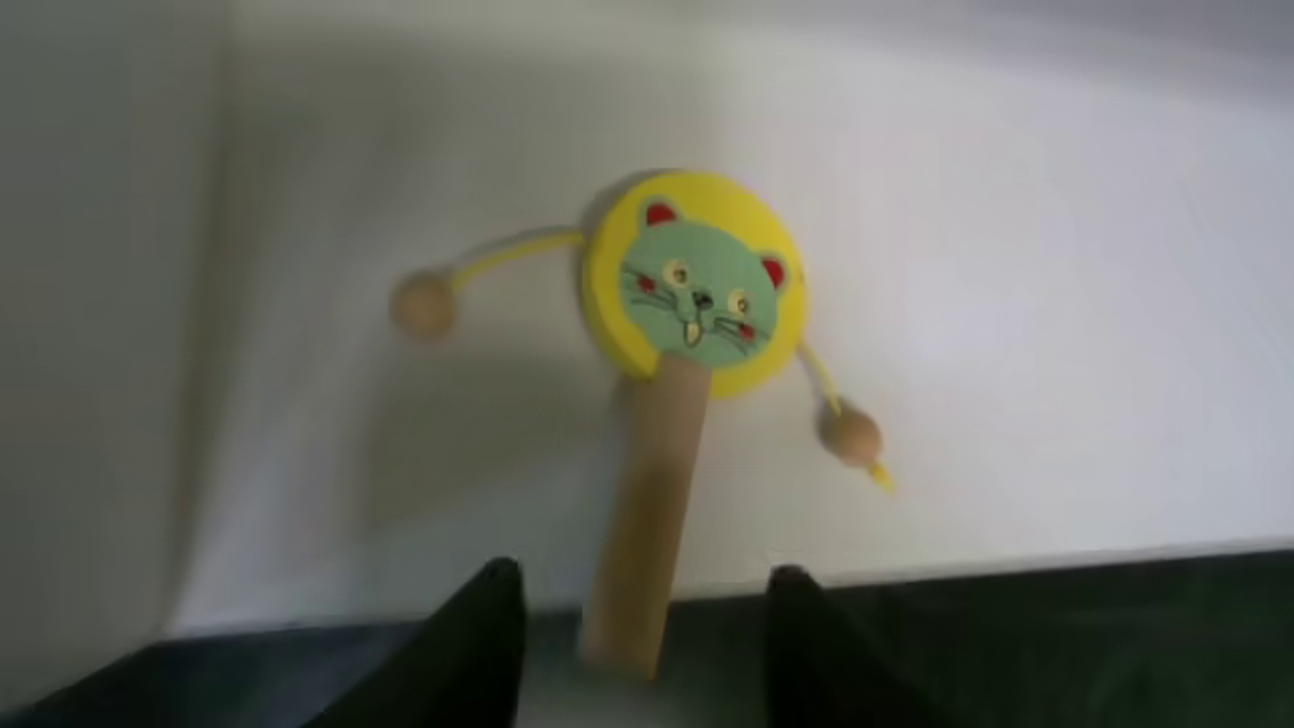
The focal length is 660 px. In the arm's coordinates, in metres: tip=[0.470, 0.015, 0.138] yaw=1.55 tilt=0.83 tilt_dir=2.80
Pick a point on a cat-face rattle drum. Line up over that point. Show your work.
Cat-face rattle drum: pixel (688, 284)
Where the gripper would land: (590, 539)
Gap right in the image ≈ 0.022 m
Gap up in the image ≈ 0.061 m
Image right, in the arm's axes = (cos(yaw), sin(yaw)) = (cos(1.55), sin(1.55)) = (0.021, 1.000)
Image up, in the arm's axes = (-sin(yaw), cos(yaw)) = (-1.000, 0.021)
Move = gap right × image right + gap up × image up = 0.022 × (0.021, 1.000) + 0.061 × (-1.000, 0.021) = (-0.061, 0.023) m
Target = tip + move = (0.470, 0.015) + (-0.061, 0.023) = (0.409, 0.038) m
Length of the move = √((-0.061)² + 0.023²) = 0.065 m
Lined up already (within 0.02 m)? 0.065 ≥ 0.02, so no
